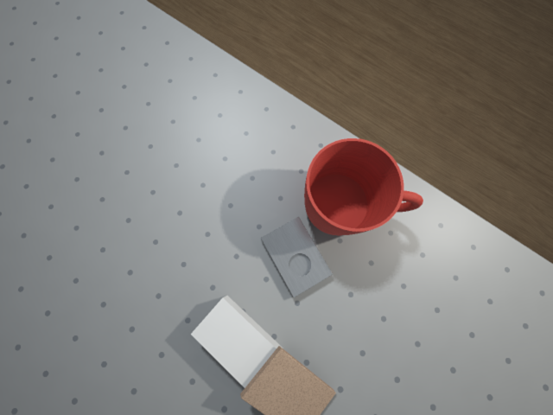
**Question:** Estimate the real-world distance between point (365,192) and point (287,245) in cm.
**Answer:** around 10.9 cm

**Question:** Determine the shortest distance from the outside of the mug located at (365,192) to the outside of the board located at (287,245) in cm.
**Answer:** around 0.9 cm

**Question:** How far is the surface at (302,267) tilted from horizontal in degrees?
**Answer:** around 0 degrees

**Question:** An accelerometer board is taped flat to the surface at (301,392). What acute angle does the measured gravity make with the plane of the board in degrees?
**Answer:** around 66 degrees

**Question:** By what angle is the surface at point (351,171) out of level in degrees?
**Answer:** around 83 degrees

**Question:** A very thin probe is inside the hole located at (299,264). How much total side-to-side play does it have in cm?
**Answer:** around 2.4 cm

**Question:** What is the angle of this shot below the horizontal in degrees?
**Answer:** around 77 degrees

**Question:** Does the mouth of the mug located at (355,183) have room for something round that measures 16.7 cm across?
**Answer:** no

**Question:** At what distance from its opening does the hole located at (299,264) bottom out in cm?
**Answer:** around 0.4 cm

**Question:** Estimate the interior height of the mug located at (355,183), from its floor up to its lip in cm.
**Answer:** around 7.4 cm

